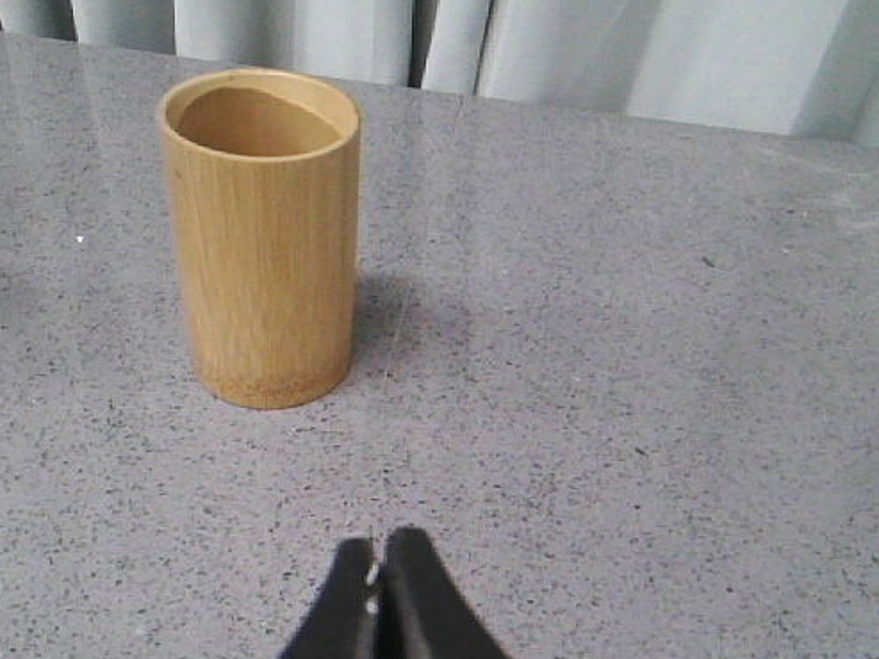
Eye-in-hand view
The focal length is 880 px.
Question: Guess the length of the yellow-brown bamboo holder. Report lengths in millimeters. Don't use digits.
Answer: One hundred forty-eight millimetres

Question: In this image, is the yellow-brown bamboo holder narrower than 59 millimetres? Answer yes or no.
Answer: No

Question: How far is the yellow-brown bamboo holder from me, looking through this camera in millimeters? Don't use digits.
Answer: Three hundred ninety-five millimetres

